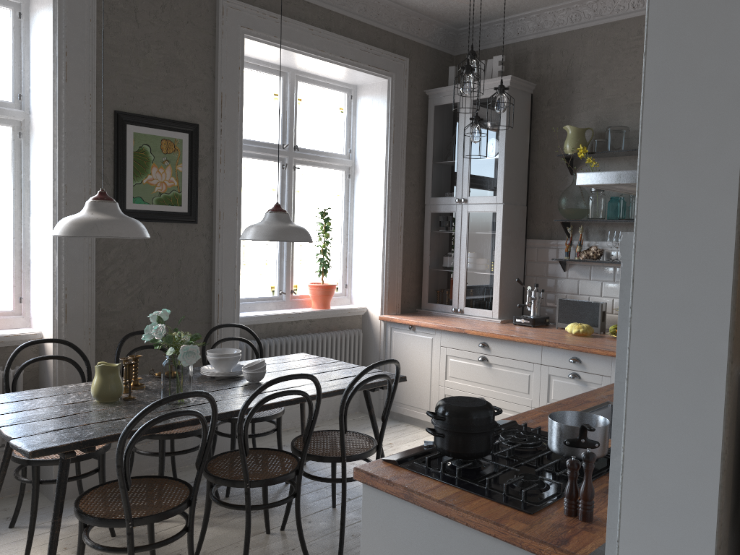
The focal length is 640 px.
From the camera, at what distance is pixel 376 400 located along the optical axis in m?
5.31

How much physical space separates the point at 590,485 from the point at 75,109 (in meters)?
3.24

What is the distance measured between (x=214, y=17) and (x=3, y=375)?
2434 mm

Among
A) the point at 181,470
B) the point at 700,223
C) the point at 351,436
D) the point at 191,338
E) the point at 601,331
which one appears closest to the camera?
the point at 700,223

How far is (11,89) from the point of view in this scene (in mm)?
3589

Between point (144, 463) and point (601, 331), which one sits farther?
point (601, 331)

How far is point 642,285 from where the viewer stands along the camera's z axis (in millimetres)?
1164

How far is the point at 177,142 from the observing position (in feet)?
12.8

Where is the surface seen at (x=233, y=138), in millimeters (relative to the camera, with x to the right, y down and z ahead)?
(-1062, -901, 4147)

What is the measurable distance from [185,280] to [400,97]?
2372mm

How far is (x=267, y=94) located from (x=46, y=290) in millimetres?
6103

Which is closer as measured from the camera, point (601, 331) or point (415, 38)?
point (601, 331)

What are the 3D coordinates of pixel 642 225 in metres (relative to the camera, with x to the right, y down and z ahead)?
(0.44, -0.09, 1.16)

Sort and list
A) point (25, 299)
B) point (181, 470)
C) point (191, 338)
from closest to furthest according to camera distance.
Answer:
point (191, 338)
point (25, 299)
point (181, 470)

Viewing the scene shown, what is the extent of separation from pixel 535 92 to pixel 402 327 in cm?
219

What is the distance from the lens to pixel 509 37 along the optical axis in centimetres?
535

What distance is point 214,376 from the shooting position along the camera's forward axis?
10.8 feet

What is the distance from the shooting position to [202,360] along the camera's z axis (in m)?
3.87

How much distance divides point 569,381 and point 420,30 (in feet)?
10.4

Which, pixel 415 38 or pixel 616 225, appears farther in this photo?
pixel 415 38

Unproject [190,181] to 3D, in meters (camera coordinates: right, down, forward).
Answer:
(-1.28, -0.60, 3.97)

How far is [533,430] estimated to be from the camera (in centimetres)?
207

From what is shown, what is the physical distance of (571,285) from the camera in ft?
16.3
